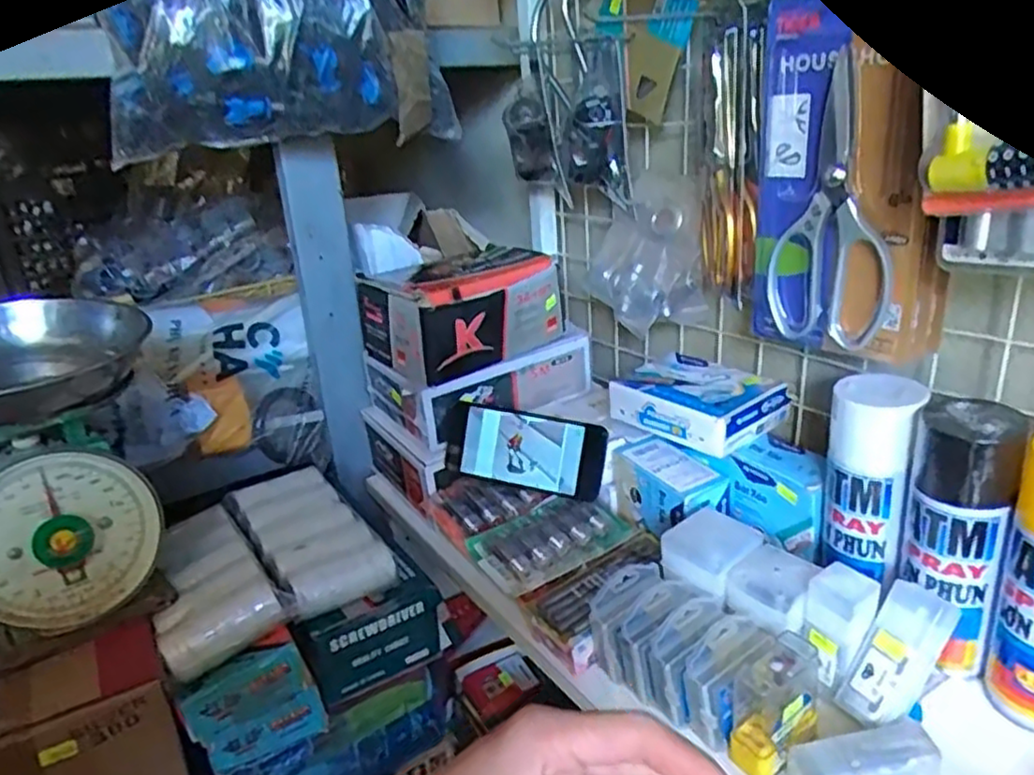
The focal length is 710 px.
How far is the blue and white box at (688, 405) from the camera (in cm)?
69.8
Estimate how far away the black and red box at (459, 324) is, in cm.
77.9
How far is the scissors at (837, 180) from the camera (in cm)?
52.1
